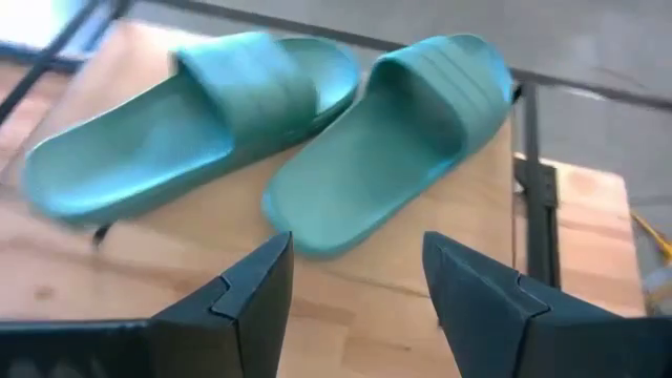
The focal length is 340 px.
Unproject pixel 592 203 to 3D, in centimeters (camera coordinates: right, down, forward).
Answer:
(33.3, 1.7, 43.9)

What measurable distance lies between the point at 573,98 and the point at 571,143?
24.8 cm

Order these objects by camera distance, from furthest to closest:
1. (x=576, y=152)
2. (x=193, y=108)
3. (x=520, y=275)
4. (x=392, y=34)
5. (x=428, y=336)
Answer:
(x=392, y=34) > (x=576, y=152) > (x=428, y=336) > (x=193, y=108) > (x=520, y=275)

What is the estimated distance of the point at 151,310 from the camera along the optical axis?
14.40 inches

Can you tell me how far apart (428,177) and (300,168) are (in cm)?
10.3

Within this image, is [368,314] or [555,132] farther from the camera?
[555,132]

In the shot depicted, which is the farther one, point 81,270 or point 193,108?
point 81,270

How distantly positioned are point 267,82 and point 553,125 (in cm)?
146.3

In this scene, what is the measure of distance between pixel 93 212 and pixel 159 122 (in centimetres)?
8.2

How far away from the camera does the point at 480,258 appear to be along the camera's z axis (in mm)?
84

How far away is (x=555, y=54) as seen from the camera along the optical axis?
1.600m

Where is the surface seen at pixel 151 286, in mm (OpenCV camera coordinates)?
(-202, 106, 376)

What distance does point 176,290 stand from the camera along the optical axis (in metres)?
0.375

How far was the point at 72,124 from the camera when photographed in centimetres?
29.0

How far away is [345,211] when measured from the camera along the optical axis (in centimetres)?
25.9

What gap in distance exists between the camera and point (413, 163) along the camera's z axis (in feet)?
0.936

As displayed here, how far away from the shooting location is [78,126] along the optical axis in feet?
0.845
